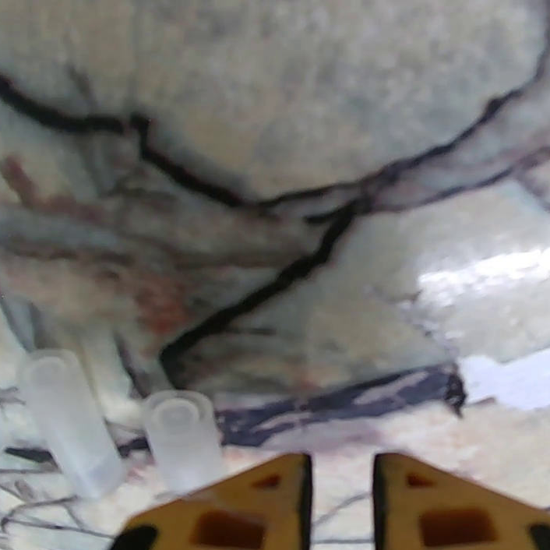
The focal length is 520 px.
Relative to my gripper, is the pen cap at 54,386 on the left or the right? Answer: left
Looking down the gripper's axis, how far ahead of the tips is the pen cap at 54,386? In centimeters, please. Number only. Answer: 0.6
Give the up/down error between the gripper's forward axis and the pen cap at 54,386, measured in the wrist camera view. In centimeters, please. Number only. Count down as positive. Answer: -1.0
